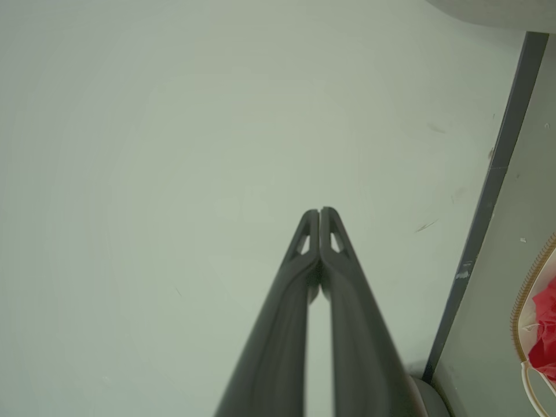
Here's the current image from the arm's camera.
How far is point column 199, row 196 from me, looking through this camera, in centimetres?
I'd estimate 58.5cm.
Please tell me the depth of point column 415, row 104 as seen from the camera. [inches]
I'd say 19.3in.
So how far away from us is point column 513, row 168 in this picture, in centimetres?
Roughly 54.9cm.
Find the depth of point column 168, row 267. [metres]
Around 0.693m.
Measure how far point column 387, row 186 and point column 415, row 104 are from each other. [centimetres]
Best guess: 17.4cm.
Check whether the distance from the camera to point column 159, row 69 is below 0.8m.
Yes
